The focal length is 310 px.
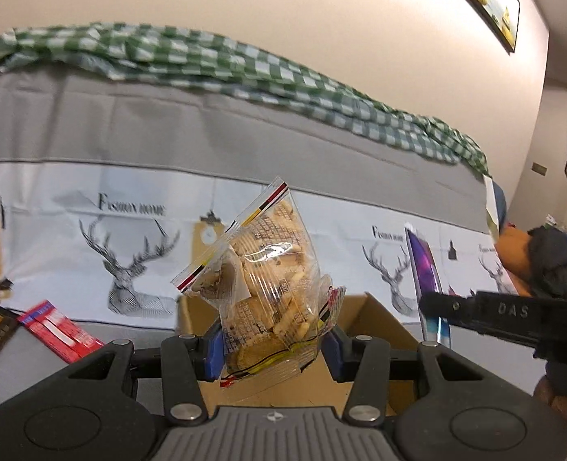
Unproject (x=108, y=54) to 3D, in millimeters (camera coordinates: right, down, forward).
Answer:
(-310, -323, 409)

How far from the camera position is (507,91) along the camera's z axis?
3.935 feet

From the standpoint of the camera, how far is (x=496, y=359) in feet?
1.913

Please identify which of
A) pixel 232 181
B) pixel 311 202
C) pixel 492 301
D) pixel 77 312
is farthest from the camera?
pixel 311 202

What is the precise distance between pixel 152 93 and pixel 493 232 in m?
1.382

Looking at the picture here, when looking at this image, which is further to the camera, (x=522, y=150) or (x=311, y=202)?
(x=522, y=150)

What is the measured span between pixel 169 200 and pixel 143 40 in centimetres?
32.3

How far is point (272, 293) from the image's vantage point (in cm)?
12.9

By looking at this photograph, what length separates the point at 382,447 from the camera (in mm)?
46

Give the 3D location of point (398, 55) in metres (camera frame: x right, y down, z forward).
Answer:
(0.391, -0.605, 0.858)

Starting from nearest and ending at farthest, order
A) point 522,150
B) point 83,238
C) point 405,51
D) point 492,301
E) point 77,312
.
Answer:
point 492,301, point 77,312, point 83,238, point 405,51, point 522,150

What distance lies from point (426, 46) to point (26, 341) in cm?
136.6

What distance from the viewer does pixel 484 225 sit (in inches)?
43.03

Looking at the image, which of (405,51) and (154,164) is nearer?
(154,164)

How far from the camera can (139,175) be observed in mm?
499

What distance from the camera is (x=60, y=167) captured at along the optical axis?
16.59 inches

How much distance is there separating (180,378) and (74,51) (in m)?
0.574

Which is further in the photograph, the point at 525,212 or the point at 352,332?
the point at 525,212

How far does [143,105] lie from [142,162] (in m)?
0.109

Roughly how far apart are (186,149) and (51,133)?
26.6cm

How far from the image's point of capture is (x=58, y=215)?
433 mm

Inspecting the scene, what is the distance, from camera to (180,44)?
50.3 centimetres

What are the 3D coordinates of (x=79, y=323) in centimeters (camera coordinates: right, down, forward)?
(-30.0, 13.2, 35.6)
